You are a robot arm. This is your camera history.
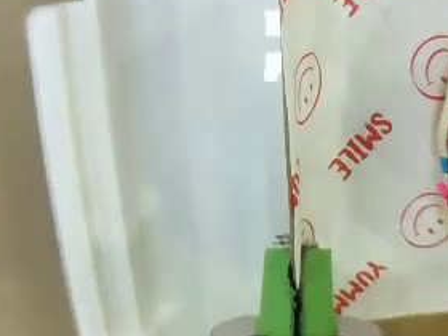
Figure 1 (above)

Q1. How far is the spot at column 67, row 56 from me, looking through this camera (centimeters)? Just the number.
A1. 15.0

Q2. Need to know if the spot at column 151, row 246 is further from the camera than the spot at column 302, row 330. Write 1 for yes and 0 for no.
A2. 1

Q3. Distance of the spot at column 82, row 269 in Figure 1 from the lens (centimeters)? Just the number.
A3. 16.4

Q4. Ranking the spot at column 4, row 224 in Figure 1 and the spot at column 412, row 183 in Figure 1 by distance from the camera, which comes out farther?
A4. spot at column 4, row 224 in Figure 1

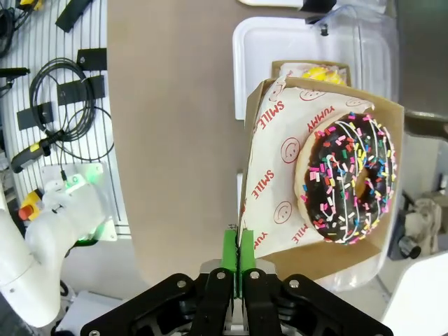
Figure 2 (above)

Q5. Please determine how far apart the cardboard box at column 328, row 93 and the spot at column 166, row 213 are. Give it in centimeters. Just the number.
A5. 43.4

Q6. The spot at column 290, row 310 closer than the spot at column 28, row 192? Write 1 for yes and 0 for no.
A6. 1

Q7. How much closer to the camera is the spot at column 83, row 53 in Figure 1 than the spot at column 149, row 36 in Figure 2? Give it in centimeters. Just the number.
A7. 26.0

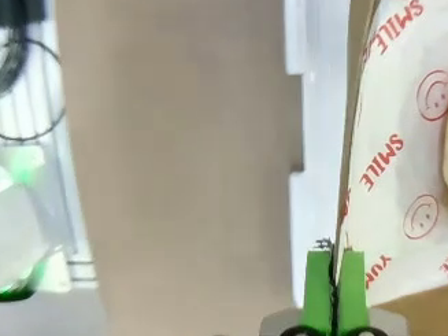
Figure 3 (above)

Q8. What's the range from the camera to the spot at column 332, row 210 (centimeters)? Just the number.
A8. 52.3

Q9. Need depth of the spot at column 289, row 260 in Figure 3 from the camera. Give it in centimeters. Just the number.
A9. 55.5

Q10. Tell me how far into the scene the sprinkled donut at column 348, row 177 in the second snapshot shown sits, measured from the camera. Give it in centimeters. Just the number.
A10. 14.5

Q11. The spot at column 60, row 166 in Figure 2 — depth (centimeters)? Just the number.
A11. 63.2

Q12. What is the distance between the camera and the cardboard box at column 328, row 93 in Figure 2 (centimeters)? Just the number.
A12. 15.4

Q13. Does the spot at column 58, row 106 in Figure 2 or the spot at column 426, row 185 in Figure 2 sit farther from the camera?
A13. spot at column 426, row 185 in Figure 2

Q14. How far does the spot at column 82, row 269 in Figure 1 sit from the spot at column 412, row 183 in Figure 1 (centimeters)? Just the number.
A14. 9.8

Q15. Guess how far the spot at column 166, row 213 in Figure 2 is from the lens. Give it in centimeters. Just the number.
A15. 51.9

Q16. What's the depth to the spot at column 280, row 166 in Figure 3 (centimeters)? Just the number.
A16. 51.9

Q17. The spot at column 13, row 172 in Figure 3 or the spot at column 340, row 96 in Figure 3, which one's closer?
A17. spot at column 340, row 96 in Figure 3

